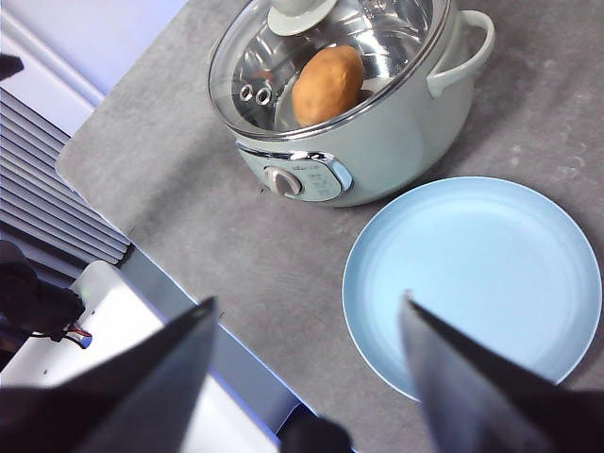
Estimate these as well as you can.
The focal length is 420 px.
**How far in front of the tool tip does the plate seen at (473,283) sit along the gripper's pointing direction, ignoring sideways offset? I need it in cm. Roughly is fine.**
Approx. 21 cm

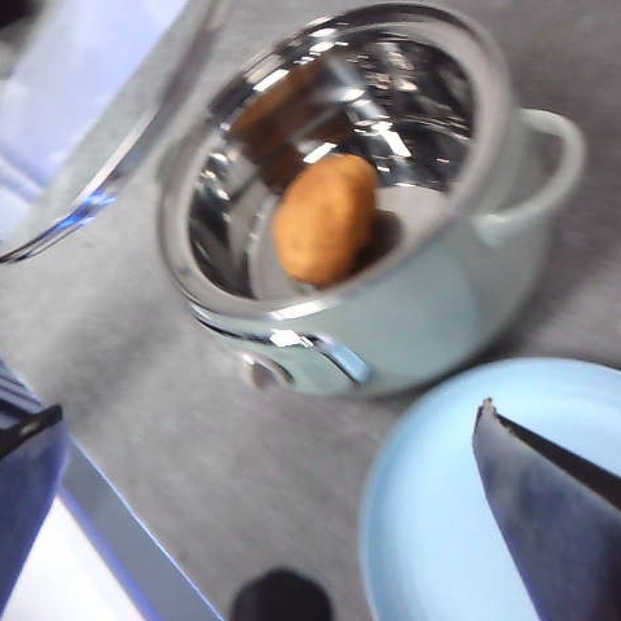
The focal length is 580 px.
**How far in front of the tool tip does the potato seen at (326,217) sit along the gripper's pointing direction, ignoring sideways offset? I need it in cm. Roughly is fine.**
Approx. 26 cm

